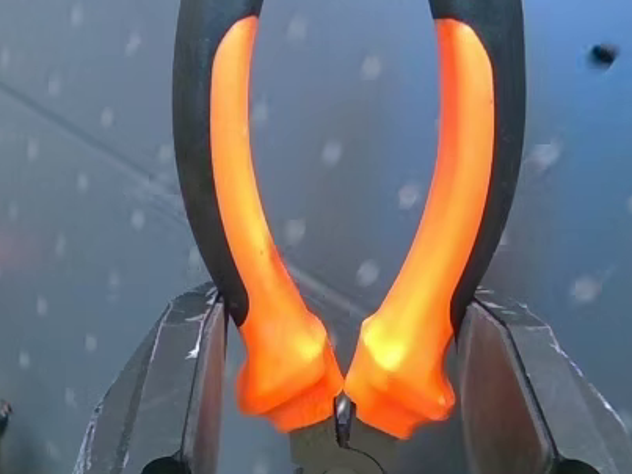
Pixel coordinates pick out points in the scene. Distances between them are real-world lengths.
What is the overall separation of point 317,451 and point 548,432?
5.6 cm

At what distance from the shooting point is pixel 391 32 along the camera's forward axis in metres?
0.168

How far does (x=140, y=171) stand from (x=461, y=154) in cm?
12.0

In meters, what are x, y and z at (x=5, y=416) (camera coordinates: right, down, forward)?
(-0.122, 0.070, 0.235)

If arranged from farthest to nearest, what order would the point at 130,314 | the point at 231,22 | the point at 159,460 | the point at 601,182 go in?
the point at 130,314 → the point at 601,182 → the point at 231,22 → the point at 159,460

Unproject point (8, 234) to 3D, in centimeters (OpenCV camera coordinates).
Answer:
(-11.4, -0.1, 22.7)

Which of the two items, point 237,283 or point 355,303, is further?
point 355,303

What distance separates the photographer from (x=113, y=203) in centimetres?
20.7

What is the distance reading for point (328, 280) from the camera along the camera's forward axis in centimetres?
18.0

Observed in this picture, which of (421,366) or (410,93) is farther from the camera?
(410,93)

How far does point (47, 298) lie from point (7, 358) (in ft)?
0.112

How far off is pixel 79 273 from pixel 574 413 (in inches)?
6.82

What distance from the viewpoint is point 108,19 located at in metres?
0.201

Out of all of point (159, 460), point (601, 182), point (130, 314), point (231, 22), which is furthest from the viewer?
point (130, 314)

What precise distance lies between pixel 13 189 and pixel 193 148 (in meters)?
0.142

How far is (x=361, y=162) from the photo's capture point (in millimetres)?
174

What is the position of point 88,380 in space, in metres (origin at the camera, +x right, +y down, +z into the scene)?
(-0.082, 0.052, 0.219)

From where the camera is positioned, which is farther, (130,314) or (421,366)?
(130,314)

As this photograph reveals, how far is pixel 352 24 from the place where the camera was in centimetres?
17.1

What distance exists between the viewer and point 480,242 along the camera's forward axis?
120mm

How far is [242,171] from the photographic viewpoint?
0.379 ft

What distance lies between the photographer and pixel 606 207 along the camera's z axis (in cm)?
15.2
